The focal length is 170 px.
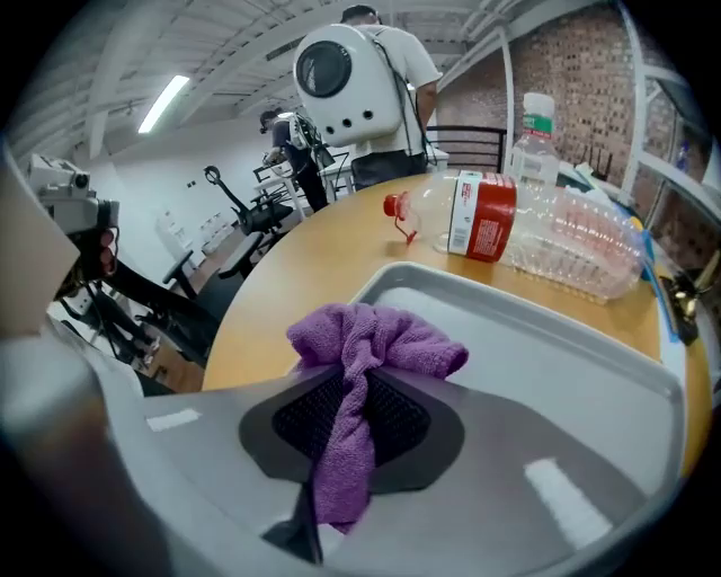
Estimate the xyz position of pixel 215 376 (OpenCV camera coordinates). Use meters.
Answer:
(-0.168, 0.110, 0.148)

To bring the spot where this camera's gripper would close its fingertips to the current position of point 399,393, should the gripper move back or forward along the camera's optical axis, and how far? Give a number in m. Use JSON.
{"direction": "back", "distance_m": 0.033}

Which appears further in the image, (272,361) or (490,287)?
(272,361)

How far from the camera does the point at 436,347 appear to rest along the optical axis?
0.104 metres

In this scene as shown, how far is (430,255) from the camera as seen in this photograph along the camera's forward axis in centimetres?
21.8

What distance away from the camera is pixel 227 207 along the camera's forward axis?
2.912 meters

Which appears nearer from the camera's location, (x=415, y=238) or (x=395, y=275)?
(x=395, y=275)

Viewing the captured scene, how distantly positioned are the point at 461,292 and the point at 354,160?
0.825 metres

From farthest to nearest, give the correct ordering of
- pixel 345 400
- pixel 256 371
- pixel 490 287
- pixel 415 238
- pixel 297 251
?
pixel 297 251
pixel 415 238
pixel 256 371
pixel 490 287
pixel 345 400

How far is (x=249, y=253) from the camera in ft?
1.739

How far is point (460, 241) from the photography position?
17.0 centimetres

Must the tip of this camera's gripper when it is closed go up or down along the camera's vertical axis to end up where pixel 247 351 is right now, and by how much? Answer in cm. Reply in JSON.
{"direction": "down", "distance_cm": 2.6}

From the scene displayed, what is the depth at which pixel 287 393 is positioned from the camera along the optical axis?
2.59 inches

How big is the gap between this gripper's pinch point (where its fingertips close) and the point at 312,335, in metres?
0.031

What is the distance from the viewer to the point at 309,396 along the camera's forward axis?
2.83 inches

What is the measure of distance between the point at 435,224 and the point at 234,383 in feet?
0.947

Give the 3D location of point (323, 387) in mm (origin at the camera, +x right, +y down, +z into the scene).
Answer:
(-19, 57, 84)

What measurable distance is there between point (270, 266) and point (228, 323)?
12.5cm

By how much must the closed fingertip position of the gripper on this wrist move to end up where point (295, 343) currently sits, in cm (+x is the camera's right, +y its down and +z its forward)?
(-3.7, -1.1, 0.4)

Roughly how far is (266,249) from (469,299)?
2177 mm

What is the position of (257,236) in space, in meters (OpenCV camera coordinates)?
(-0.395, -0.184, 0.587)

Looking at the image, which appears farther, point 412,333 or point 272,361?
point 272,361

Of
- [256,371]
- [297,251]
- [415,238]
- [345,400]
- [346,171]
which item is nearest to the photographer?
[345,400]

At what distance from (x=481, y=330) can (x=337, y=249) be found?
0.229 m

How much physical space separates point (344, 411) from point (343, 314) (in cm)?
6.6

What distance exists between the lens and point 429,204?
6.96 inches

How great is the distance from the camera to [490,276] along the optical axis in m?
0.170
